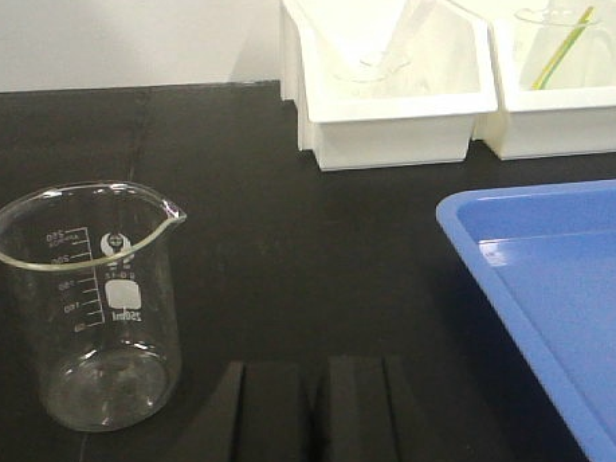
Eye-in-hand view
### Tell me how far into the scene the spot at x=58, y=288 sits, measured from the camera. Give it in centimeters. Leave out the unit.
27.0

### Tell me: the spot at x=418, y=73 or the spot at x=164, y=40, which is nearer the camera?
spot at x=418, y=73

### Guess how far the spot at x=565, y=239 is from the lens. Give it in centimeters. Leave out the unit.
45.8

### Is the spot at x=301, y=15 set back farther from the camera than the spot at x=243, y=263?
yep

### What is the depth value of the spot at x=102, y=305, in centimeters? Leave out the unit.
28.0

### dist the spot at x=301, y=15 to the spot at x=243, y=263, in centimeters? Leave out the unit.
25.3

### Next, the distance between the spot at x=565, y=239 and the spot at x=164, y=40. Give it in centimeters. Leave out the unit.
50.1

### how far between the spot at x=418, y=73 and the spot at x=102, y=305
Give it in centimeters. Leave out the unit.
45.9

